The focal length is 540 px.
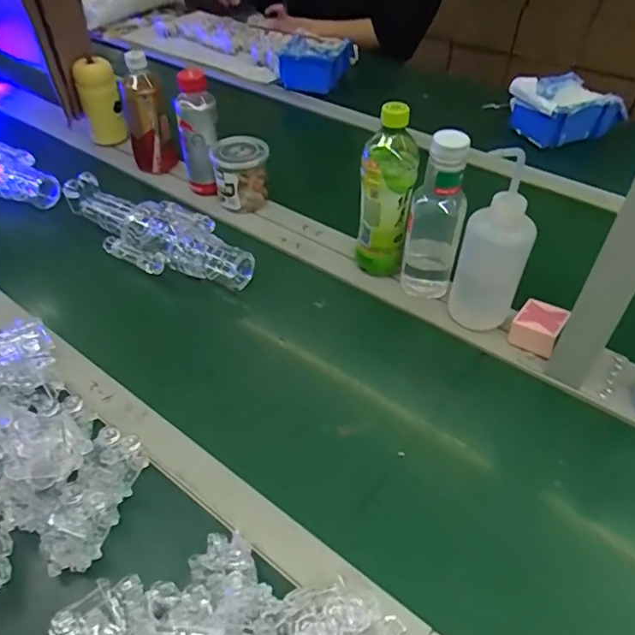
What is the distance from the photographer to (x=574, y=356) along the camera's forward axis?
1.871ft

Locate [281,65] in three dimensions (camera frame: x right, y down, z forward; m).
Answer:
(-0.071, -0.490, 1.048)

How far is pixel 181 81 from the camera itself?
73.6 cm

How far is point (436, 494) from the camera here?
1.807 feet

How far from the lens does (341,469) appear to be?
536 mm

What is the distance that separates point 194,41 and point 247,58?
13.5cm

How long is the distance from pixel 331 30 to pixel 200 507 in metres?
1.094

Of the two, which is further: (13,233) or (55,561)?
(13,233)

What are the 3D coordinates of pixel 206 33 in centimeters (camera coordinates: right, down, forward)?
(-25.4, -64.9, 123.1)

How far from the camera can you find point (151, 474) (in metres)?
0.508

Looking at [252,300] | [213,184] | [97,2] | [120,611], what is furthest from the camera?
[97,2]

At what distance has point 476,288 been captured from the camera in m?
0.630

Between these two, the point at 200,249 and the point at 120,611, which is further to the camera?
the point at 200,249

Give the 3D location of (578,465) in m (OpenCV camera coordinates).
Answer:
(0.275, 0.156, 0.569)

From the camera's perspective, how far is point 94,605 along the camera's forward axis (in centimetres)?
39.9

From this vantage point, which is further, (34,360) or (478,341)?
(478,341)

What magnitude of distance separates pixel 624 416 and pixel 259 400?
0.381 metres

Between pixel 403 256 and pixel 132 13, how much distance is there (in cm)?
110.9

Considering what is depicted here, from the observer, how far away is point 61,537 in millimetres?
439

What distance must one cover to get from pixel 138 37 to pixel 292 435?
1.271m

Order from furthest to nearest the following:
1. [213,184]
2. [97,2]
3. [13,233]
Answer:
[97,2] → [13,233] → [213,184]

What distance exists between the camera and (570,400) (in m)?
0.576

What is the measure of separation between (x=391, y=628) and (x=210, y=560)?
0.493ft
